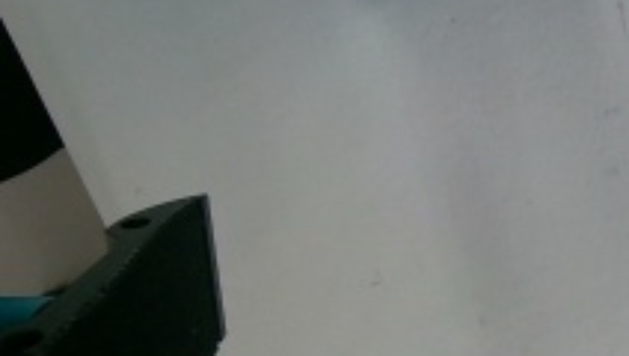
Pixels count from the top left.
Say the depth of the spot at (535, 280).
The depth of the spot at (535, 280) is 28.3 cm.
Depth to the spot at (422, 215), please.
The z-distance from the camera to the spot at (422, 215) is 28.1 cm.
Along the viewing direction, how far away is the spot at (600, 226)?
The spot at (600, 226) has a depth from the camera of 27.4 cm.
